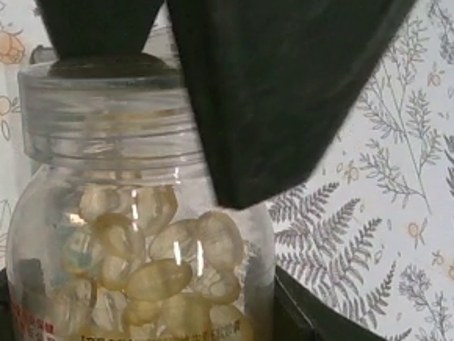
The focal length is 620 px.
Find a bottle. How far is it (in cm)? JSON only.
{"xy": [141, 282], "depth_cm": 9.6}
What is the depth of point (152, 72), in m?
0.095
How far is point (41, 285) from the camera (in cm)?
10.2
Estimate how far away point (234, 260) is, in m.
0.102
